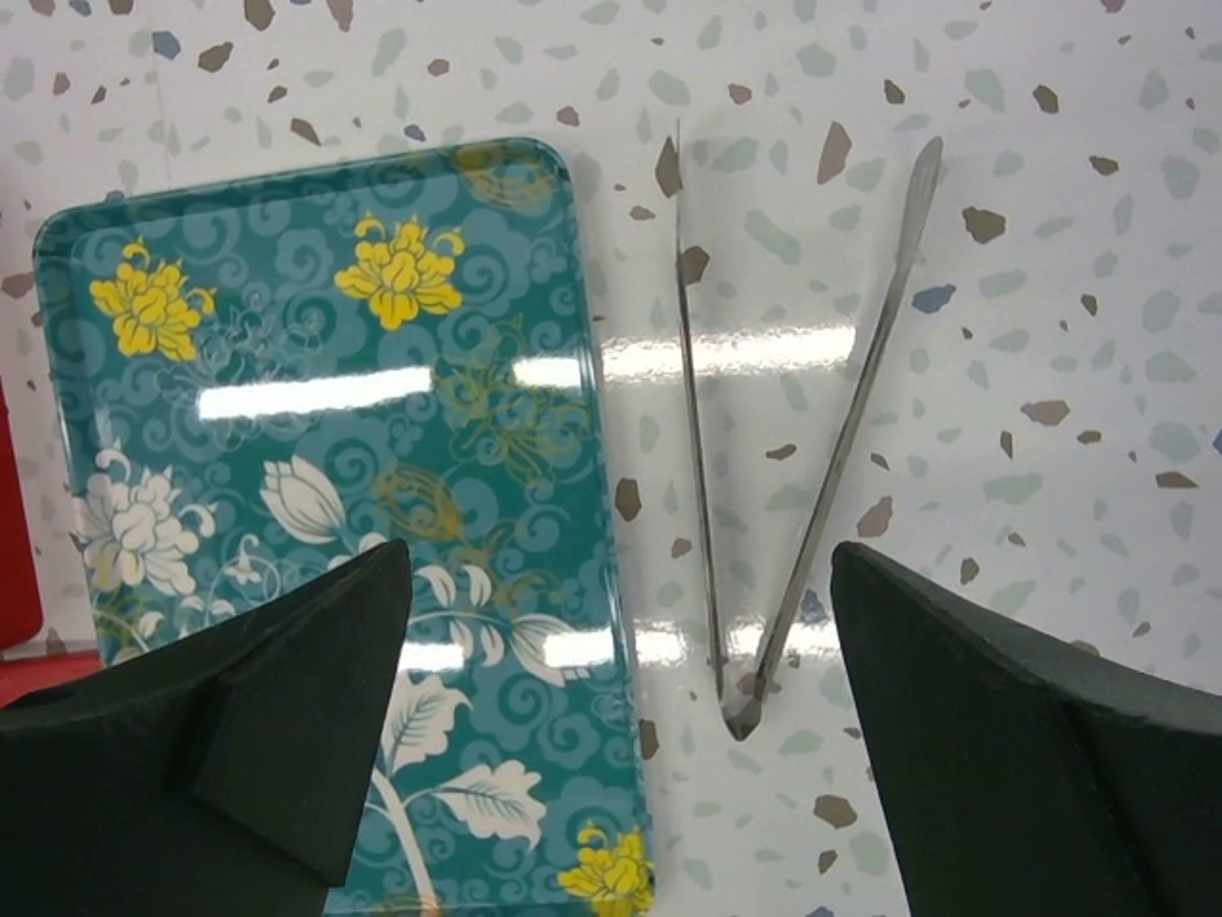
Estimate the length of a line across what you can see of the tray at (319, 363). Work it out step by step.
Real size ≈ 27.2 cm
Edge pixels: (90, 591), (609, 522)
Size in pixels = √((609 − 90)² + (591 − 522)²) = 524 px
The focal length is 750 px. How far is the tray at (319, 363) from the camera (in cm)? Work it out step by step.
Depth = focal length × real size ÷ size in pixels = 750 × 27.2 ÷ 524 = 38.9 cm
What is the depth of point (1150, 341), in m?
0.331
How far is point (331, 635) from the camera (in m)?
0.110
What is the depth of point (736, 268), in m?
0.345
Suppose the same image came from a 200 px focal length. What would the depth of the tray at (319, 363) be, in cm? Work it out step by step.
Depth = focal length × real size ÷ size in pixels = 200 × 27.2 ÷ 524 = 10.4 cm
